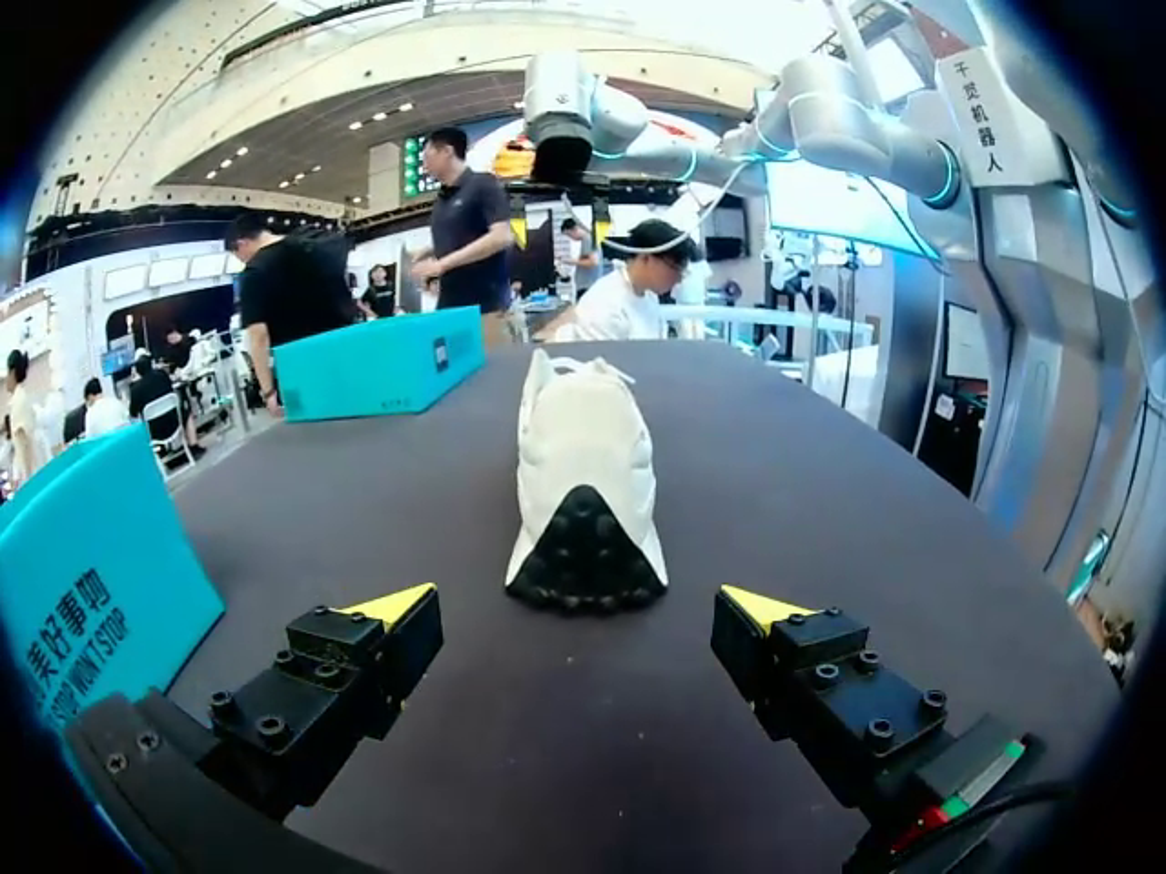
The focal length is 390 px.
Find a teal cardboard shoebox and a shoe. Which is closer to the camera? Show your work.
Teal cardboard shoebox: pixel (387, 365), depth ≈ 51.2 cm
Shoe: pixel (589, 554), depth ≈ 17.2 cm
Compare the depths: 17.2 < 51.2
Closer: shoe
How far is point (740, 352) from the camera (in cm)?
92.5
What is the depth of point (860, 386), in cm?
163.0
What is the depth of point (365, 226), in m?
5.66
